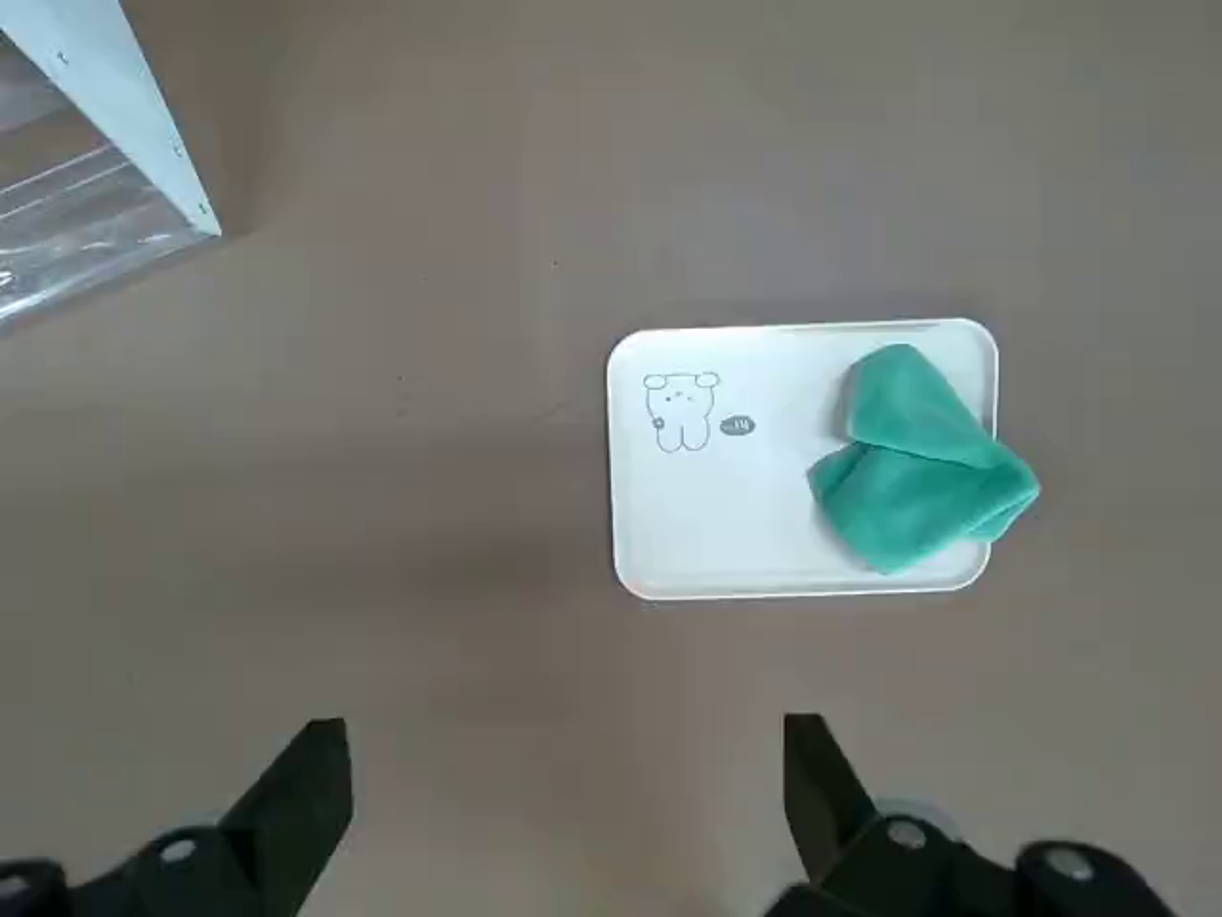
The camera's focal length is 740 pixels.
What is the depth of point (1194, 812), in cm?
63.5
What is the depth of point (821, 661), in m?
0.623
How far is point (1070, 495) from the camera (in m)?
0.596
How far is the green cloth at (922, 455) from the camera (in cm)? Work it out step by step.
True size: about 13.3 cm
Endpoints: (840, 534), (969, 412)
Size in pixels = sqrt((969 - 840)^2 + (534 - 412)^2) = 178 px
Distance from the camera = focal length * true size / size in pixels = 740 * 13.3 / 178 = 55.3 cm
